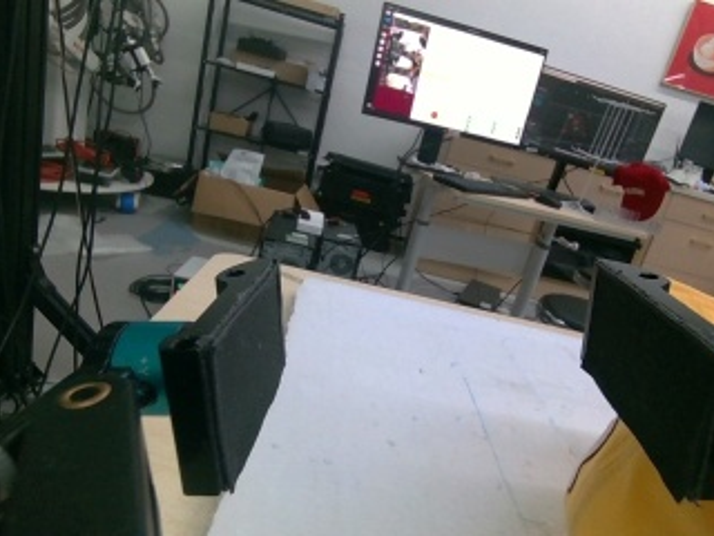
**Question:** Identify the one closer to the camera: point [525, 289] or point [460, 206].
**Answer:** Point [525, 289] is nearer.

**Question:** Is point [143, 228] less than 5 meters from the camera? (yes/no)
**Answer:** Yes

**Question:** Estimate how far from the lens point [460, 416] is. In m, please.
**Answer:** Close to 0.29 meters.

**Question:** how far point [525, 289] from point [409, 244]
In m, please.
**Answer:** 0.55 meters

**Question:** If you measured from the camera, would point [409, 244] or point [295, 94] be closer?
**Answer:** The closer one is point [409, 244].

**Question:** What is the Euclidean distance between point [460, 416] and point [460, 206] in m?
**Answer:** Close to 2.40 meters.

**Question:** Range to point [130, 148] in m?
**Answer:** About 2.78 meters.

